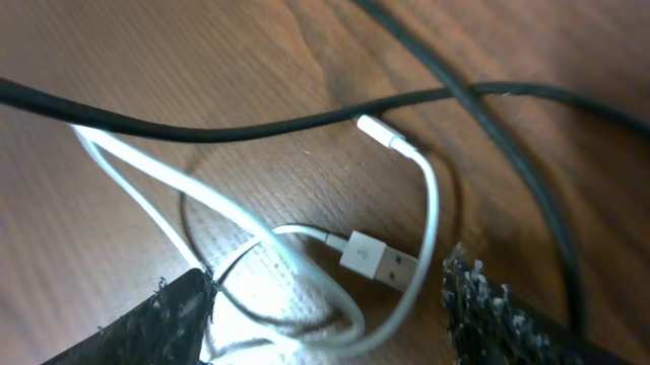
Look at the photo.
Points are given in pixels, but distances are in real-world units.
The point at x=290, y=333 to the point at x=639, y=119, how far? 14.8 cm
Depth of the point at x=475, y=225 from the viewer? 12.0 cm
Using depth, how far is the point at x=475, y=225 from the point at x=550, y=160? 3.5 cm
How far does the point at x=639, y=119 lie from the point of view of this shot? 11.3 cm
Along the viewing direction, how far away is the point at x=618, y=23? 11.8 cm
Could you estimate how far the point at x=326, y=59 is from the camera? 14.2 cm
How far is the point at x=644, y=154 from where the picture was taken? 11.1 cm
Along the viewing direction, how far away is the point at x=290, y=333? 13.0 cm
